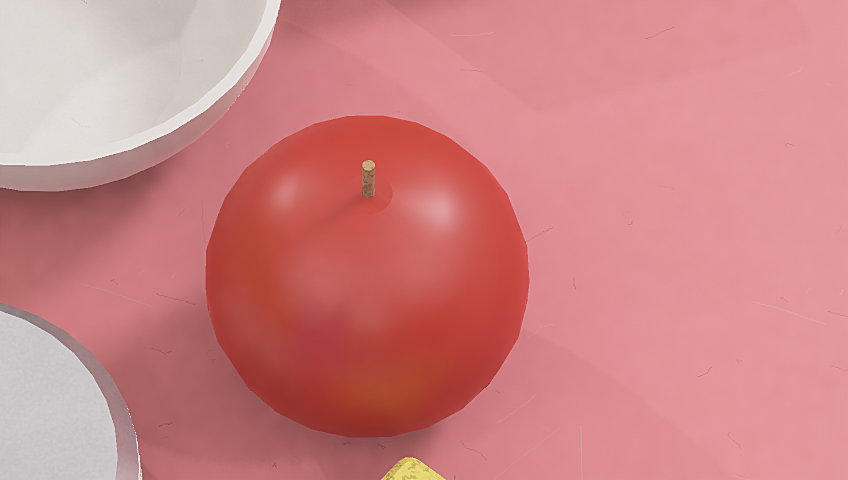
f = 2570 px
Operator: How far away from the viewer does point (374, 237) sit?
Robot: approximately 51.7 cm
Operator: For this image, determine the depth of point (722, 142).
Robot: approximately 60.8 cm
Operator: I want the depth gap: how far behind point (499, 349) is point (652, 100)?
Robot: approximately 8.1 cm
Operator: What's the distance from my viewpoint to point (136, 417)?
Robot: approximately 56.4 cm
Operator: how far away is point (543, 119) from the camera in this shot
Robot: approximately 61.1 cm
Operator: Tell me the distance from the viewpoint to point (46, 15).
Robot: approximately 61.9 cm
